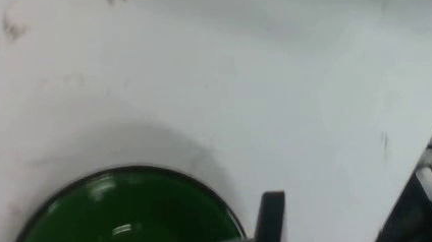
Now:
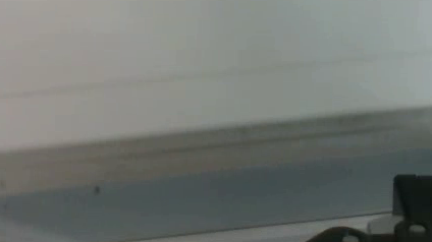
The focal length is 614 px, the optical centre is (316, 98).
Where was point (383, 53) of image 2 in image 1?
out of view
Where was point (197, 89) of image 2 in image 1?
out of view
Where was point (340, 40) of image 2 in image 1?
out of view
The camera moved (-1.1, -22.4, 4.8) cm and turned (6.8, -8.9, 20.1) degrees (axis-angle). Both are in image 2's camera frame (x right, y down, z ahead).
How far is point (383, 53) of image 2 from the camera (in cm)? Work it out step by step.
Same point in image 1: out of view, so can't triangulate
Depth ≈ 21.1 cm
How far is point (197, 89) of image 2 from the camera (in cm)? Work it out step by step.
Same point in image 1: out of view, so can't triangulate
Depth ≈ 20.8 cm
